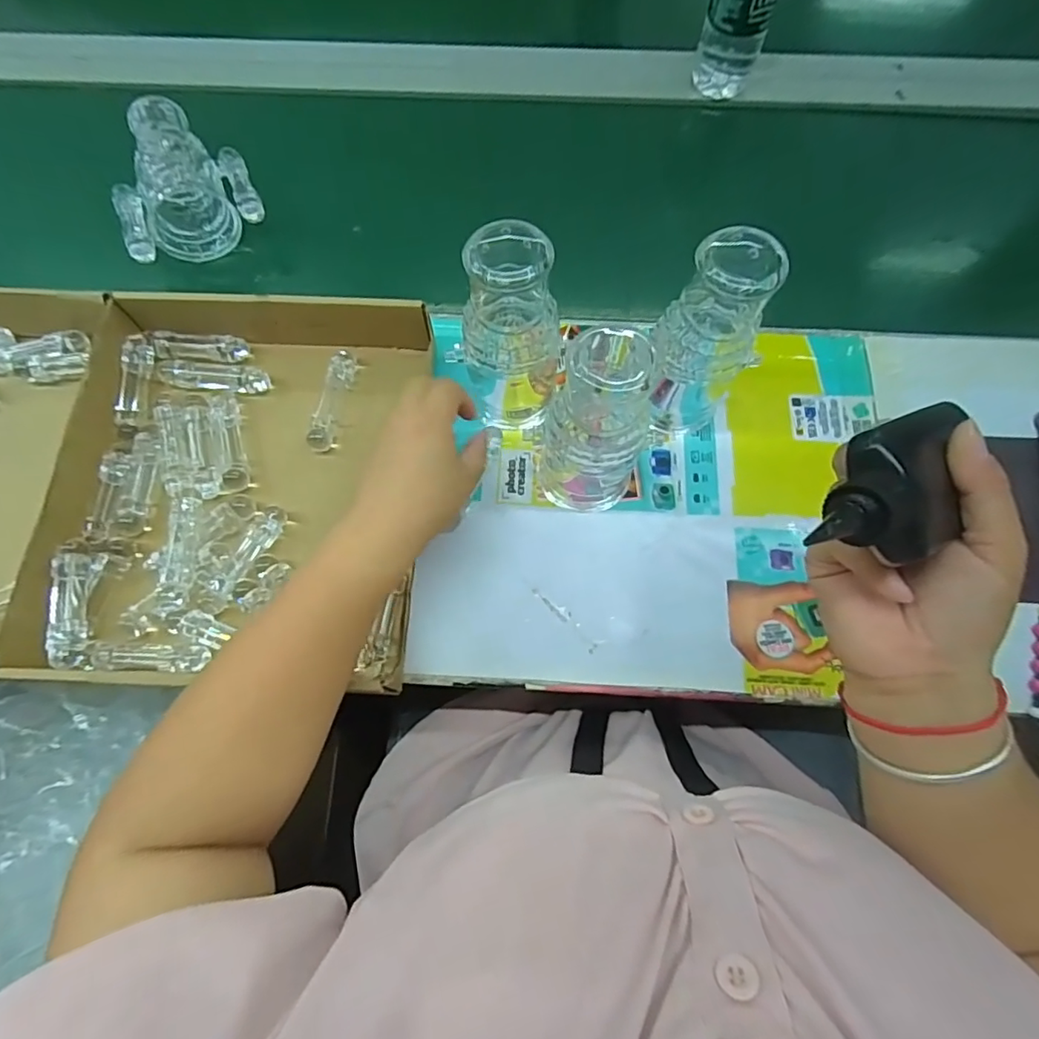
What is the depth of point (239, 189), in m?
0.538
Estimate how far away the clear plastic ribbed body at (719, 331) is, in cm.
41.5
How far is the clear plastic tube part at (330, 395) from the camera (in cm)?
48.6
